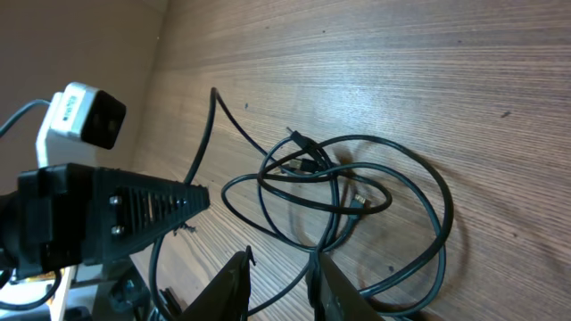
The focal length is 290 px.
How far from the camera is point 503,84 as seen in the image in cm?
23.6

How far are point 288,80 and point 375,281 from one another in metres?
0.284

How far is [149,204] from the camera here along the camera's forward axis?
0.668 ft

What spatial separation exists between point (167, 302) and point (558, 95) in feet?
2.103

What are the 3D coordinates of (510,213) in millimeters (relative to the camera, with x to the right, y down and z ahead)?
(177, 42, 222)

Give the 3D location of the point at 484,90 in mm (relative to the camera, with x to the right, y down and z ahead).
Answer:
(172, -59, 244)

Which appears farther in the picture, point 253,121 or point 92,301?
point 92,301

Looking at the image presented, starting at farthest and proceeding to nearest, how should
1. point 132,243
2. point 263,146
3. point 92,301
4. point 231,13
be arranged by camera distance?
point 92,301, point 231,13, point 263,146, point 132,243

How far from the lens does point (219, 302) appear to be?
2.42 inches

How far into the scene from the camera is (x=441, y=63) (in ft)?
0.893

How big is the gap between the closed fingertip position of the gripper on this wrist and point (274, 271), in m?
0.320

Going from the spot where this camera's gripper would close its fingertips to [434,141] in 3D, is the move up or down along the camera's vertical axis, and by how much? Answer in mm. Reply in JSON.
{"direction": "up", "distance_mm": 52}

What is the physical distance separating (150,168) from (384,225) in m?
0.651

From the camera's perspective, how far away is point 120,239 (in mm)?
195

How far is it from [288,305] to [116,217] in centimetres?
25.6

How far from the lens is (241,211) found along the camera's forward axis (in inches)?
18.08

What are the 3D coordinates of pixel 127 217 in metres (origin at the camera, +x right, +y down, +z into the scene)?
(-0.108, 0.040, 0.200)

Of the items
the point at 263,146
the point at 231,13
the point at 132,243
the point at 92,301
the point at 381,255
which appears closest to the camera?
the point at 132,243

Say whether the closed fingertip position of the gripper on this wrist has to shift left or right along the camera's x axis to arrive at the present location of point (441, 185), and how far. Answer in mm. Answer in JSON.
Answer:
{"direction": "right", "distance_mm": 142}

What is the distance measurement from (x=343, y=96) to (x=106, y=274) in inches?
96.54

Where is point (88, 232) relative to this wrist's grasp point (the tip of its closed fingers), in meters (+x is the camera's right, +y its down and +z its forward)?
(-0.131, 0.014, 0.099)

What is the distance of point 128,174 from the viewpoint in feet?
0.668

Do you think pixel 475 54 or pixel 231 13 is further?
pixel 231 13

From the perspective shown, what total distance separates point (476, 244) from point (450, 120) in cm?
10.9

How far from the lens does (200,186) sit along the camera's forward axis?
21.3 centimetres

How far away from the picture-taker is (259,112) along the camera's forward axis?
0.459 m

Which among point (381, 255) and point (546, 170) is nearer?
point (546, 170)
